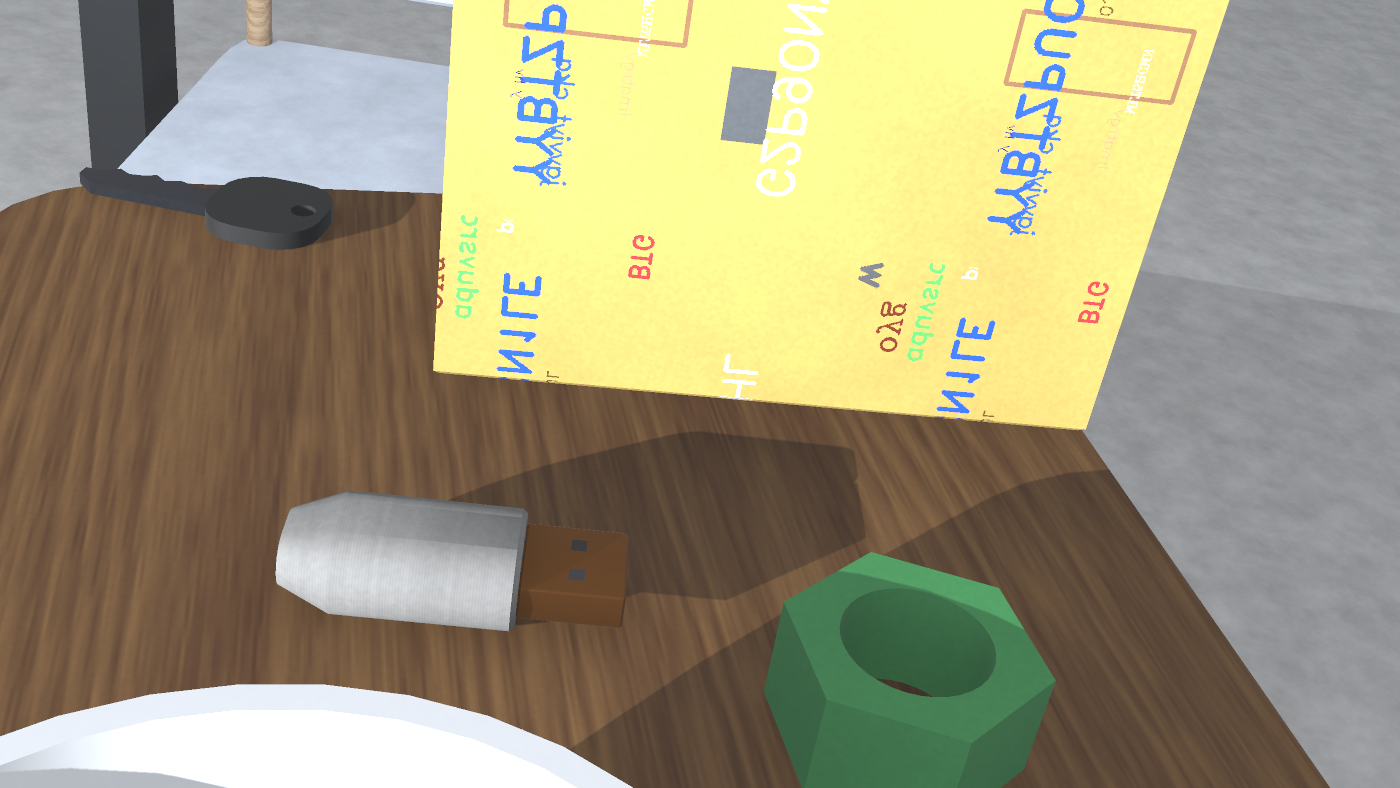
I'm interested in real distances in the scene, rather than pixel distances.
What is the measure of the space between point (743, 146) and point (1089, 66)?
0.046 metres

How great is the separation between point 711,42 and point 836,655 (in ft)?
0.261

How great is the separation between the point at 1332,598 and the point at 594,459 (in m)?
1.906

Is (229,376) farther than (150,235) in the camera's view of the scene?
No

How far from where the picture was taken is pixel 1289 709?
1.726 m

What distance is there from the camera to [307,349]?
21.8 cm

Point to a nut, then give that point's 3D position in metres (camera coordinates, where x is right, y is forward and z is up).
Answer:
(919, 651), at (0.025, 0.174, -0.029)

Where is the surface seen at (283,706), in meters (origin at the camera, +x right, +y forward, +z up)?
(-0.035, 0.128, -0.026)

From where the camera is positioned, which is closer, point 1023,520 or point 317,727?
point 317,727

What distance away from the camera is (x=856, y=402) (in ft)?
0.731

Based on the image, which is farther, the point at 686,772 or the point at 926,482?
the point at 926,482

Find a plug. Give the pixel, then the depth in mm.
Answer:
[449, 563], 168 mm

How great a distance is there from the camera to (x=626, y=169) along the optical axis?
201 millimetres

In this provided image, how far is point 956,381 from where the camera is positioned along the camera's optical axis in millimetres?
222

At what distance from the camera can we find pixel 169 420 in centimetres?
19.9

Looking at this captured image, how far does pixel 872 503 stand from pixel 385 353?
0.239 feet

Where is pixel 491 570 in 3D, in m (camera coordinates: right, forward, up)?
(-0.023, 0.168, -0.019)

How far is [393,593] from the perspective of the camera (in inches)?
6.59

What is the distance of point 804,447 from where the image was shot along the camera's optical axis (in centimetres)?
21.5
